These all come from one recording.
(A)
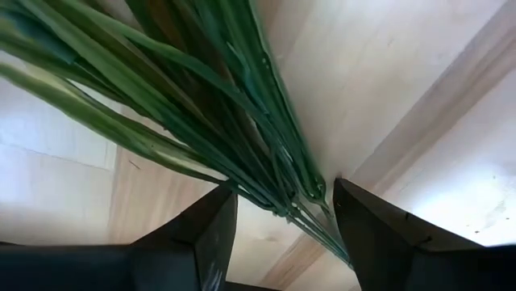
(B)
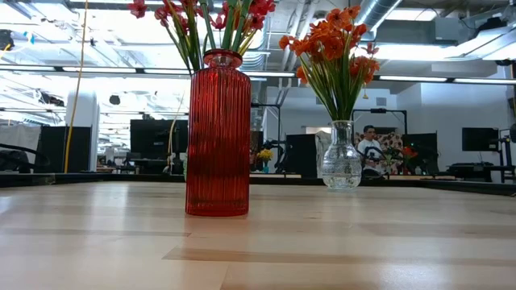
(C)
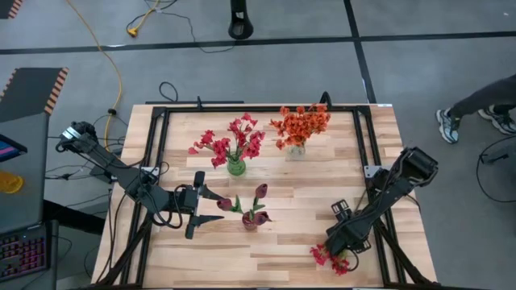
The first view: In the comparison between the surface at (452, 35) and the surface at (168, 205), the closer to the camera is the surface at (452, 35).
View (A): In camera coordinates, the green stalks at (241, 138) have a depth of 8.7 cm.
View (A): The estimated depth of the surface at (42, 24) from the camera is 6.9 cm.
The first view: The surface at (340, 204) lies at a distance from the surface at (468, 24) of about 6.7 cm.
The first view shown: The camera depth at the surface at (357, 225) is 8.3 cm.
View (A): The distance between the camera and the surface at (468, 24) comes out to 7.2 cm.
